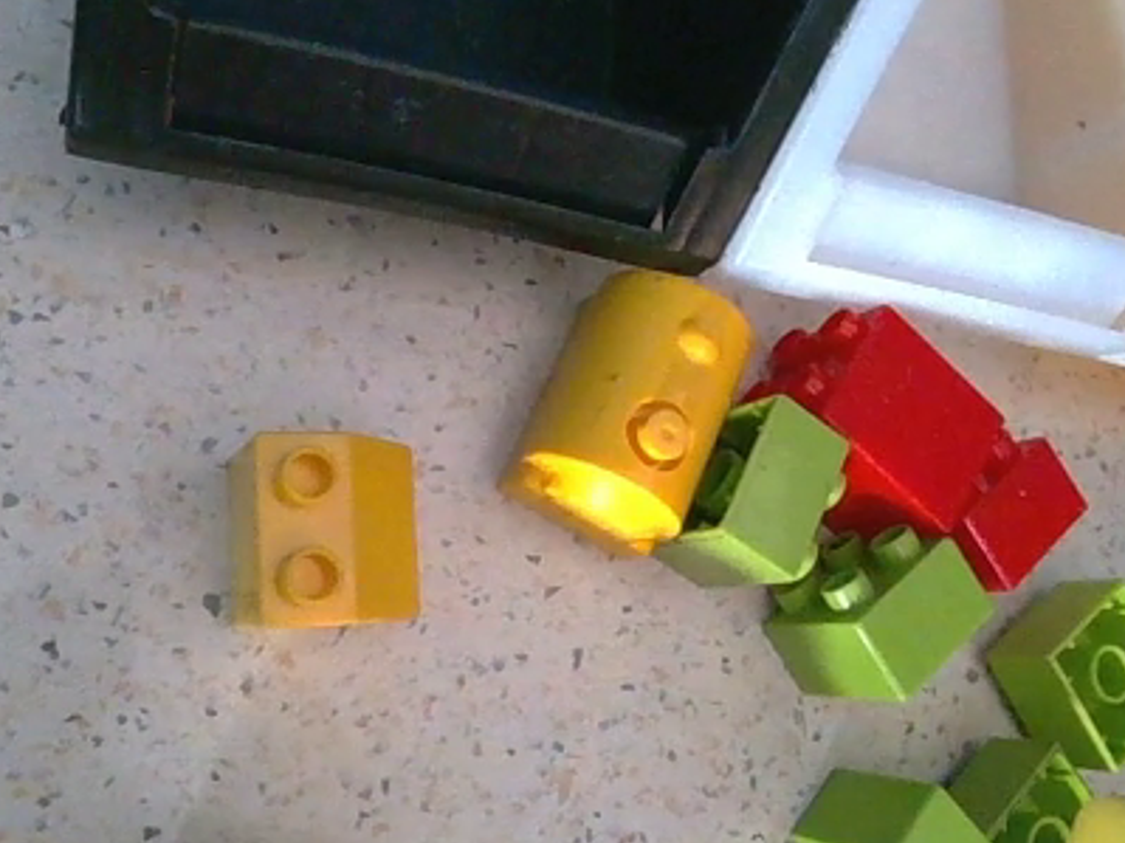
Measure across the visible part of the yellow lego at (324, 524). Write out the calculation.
Real size: about 3.1 cm
Edge pixels: (324, 432), (324, 627)
Size in pixels = 627 - 432 = 195 px
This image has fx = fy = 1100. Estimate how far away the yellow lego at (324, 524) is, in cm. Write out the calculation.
Distance from the camera = focal length * real size / size in pixels = 1100 * 3.1 / 195 = 17.5 cm
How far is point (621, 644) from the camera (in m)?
0.226
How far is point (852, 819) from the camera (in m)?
0.223
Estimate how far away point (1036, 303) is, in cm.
23.9
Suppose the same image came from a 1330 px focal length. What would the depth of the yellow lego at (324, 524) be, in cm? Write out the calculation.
Distance from the camera = focal length * real size / size in pixels = 1330 * 3.1 / 195 = 21.1 cm
